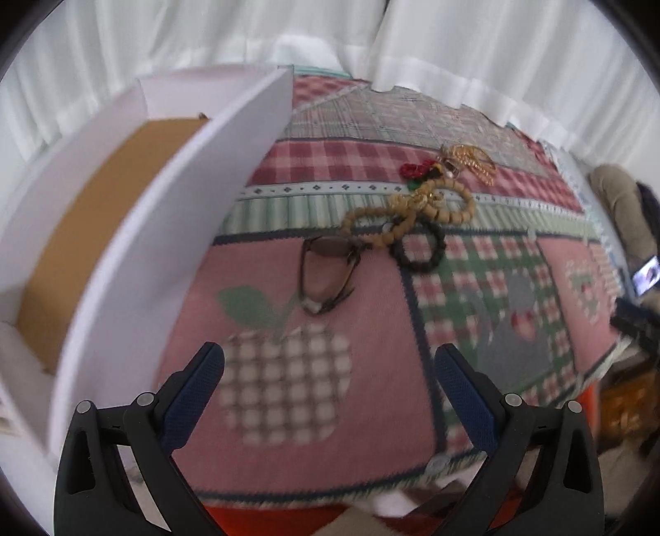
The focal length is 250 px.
Please tell me the depth of the brown watch @ (x=325, y=271) as seen from the camera. In millimeters, please. No need to be exact.

231 mm.

distance camera the red ornament @ (x=414, y=170)
In millimeters, please. No need to be exact.

307 mm.

I need to know if the long white box @ (x=173, y=222) is closer than 100 mm to the camera.

No.

What's the spatial distance between the long white box @ (x=173, y=222) and the patchwork cloth @ (x=297, y=396) (millimeters)? No need to be exact.

160 mm.

distance from the brown watch @ (x=325, y=271) to the red ornament @ (x=414, y=170) (millimeters)? No need to be exact.

196 mm.

Find the distance between point (x=362, y=92) and point (x=509, y=146). In millimeters, please. No need to be exact.

363 mm.

How much distance separates the camera from point (x=362, y=92) (millimeters)? No need to be exact.

431 mm.

